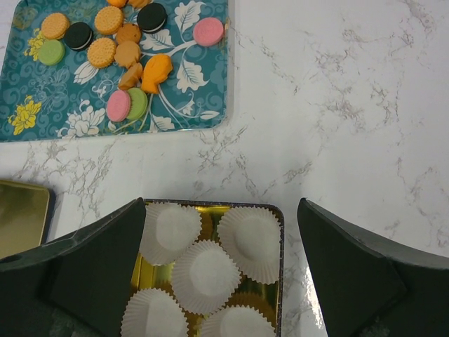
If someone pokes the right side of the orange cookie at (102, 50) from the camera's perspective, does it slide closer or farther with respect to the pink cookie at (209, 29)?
farther
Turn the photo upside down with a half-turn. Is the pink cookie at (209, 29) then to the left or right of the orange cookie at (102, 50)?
left
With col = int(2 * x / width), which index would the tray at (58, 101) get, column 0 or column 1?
column 0
